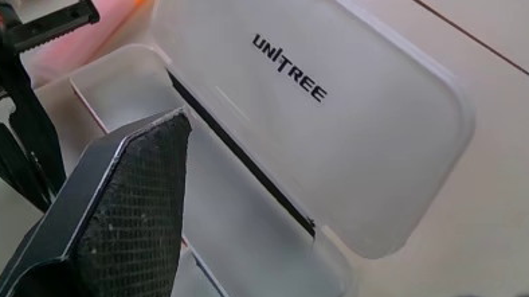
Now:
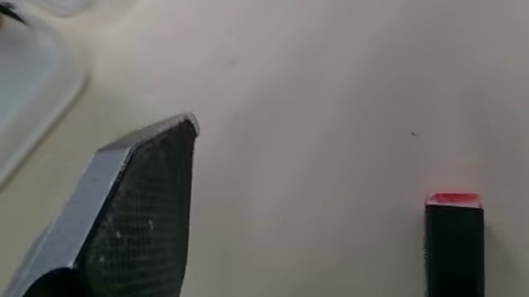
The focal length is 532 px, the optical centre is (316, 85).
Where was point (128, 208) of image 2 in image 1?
on the gripper
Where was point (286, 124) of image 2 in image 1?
out of view
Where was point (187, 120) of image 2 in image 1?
on the gripper
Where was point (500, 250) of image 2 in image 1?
out of view
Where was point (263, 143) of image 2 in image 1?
out of view
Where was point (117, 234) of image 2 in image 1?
on the gripper
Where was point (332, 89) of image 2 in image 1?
out of view
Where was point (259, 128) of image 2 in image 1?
out of view
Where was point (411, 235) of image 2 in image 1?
out of view
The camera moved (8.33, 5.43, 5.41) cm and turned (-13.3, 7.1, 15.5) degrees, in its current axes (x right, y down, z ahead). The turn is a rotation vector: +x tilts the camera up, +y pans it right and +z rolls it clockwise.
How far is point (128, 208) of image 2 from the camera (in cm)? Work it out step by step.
In image 1: it moves with the camera, so can't triangulate
Estimated depth ≈ 7.3 cm
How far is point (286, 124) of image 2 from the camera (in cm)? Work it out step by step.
In image 1: out of view, so can't triangulate
Estimated depth ≈ 18.2 cm
